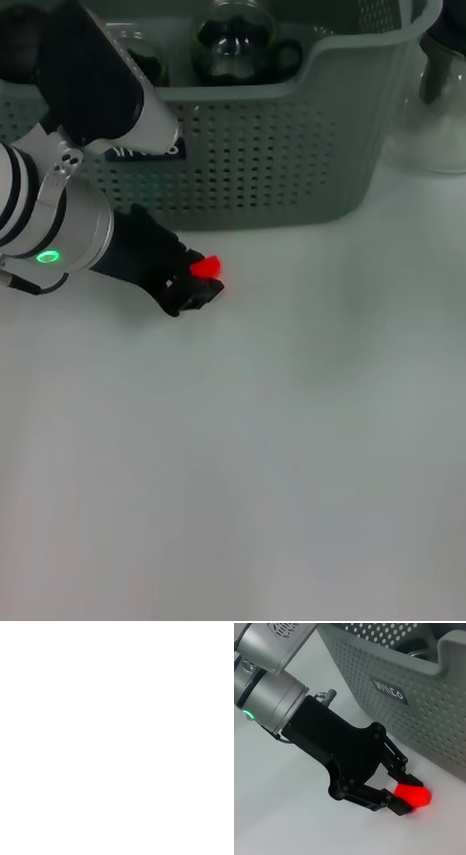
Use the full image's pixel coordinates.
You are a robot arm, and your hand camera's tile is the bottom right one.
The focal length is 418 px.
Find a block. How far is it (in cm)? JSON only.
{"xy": [412, 797], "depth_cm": 41.1}
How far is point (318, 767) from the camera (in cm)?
52.8
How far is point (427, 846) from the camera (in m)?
0.379
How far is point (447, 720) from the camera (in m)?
0.346
